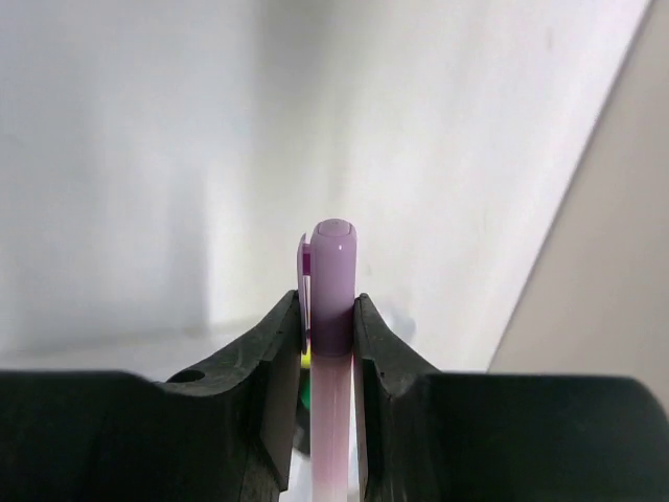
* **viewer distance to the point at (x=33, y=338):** 0.262 metres
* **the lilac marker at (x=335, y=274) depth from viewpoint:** 0.127 metres
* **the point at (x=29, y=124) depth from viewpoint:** 0.213 metres
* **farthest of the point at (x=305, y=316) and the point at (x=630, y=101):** the point at (x=630, y=101)
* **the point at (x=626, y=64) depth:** 0.463 metres
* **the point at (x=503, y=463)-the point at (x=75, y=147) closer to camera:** the point at (x=503, y=463)
